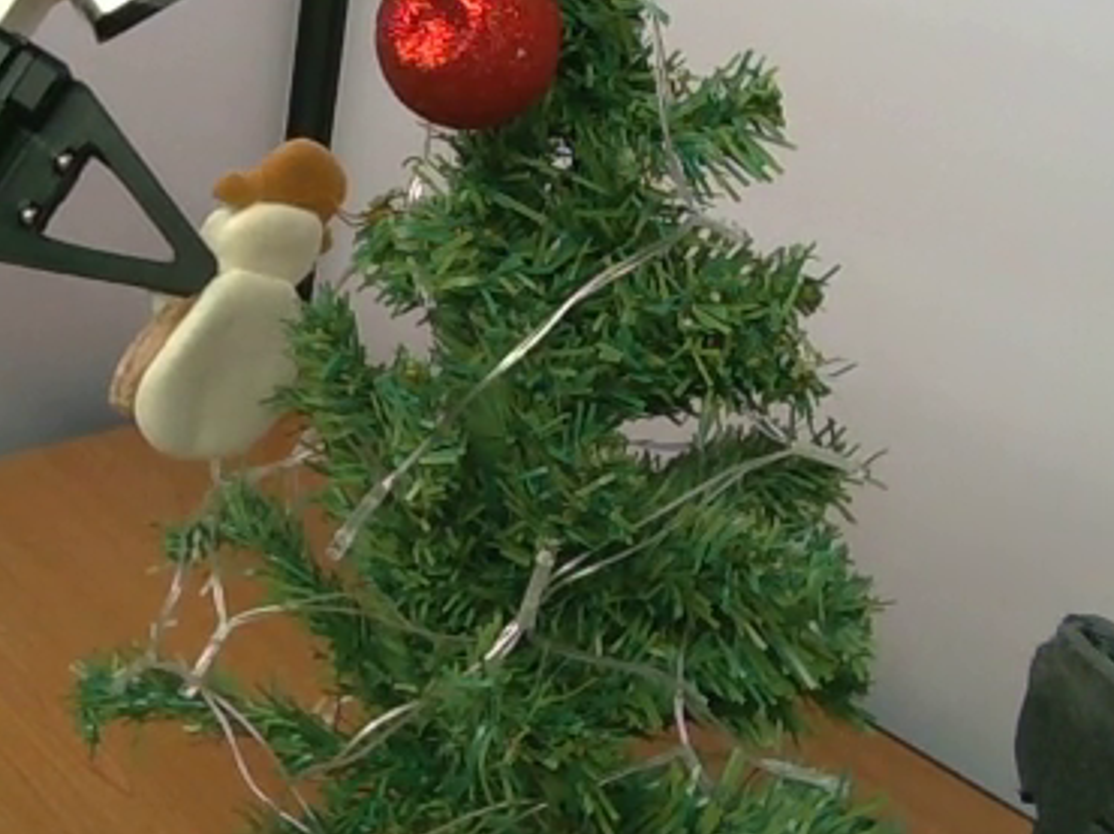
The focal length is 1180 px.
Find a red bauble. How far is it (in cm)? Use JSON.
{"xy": [465, 34], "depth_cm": 29.1}
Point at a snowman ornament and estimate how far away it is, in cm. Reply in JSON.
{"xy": [224, 347], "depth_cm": 41.1}
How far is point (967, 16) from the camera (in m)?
0.643
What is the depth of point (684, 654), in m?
0.344
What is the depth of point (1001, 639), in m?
0.674
